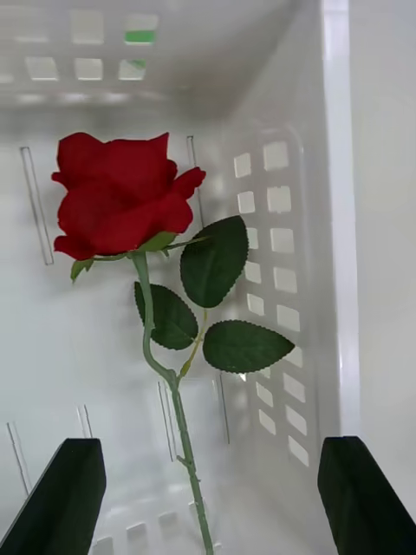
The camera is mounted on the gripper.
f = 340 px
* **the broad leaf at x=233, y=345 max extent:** 5 centimeters
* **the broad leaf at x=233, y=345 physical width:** 3 centimeters
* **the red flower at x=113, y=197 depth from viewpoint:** 17 centimeters
